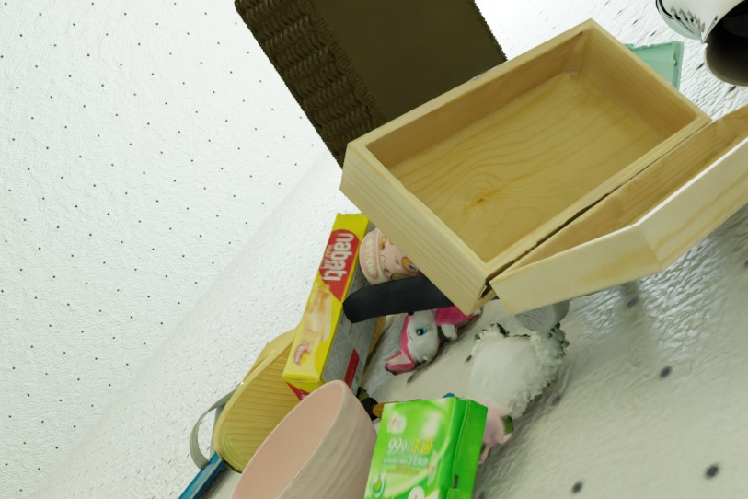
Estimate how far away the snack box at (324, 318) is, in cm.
85.7
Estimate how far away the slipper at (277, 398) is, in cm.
90.6
